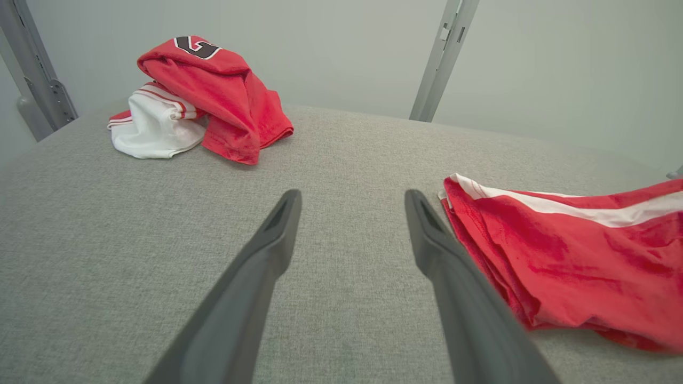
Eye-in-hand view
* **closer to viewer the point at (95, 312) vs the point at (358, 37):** The point at (95, 312).
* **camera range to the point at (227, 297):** 6.2 cm.
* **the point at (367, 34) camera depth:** 62.8 cm.
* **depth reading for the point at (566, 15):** 60.7 cm.
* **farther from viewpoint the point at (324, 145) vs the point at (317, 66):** The point at (317, 66).
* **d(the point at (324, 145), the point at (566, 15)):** 73.4 cm.
